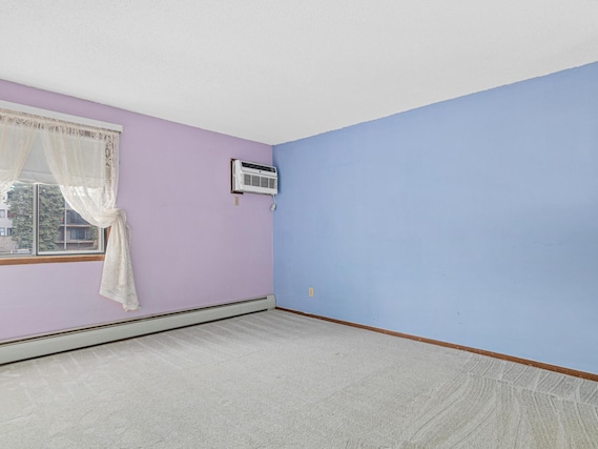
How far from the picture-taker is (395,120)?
13.3 feet

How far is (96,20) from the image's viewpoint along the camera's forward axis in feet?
7.09

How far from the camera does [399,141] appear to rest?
4.01 meters

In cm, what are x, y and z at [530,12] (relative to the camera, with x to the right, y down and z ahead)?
(144, -132, 222)

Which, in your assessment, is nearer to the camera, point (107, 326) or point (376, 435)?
point (376, 435)

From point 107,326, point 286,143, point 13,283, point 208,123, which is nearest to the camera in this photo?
point 13,283

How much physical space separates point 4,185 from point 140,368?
200 cm

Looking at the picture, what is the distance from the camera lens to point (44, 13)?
2.08 meters

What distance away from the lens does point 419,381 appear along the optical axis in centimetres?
277

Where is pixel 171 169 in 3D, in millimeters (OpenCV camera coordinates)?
(-1563, -670, 4192)

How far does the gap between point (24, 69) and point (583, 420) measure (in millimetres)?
4813

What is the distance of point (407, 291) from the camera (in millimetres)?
3925

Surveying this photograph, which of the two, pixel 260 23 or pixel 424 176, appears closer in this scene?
pixel 260 23

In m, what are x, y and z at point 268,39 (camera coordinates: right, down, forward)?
(-0.22, -1.31, 2.44)

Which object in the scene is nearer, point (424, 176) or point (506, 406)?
point (506, 406)

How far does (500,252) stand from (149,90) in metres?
3.67

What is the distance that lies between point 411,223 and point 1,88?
13.7ft

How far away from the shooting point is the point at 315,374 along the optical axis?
2859 millimetres

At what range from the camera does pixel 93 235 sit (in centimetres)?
368

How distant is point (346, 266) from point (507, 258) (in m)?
1.81

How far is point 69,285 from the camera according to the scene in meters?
3.39

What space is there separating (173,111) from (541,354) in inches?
171

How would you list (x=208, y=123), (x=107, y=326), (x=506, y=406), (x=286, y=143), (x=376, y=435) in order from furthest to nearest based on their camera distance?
(x=286, y=143)
(x=208, y=123)
(x=107, y=326)
(x=506, y=406)
(x=376, y=435)
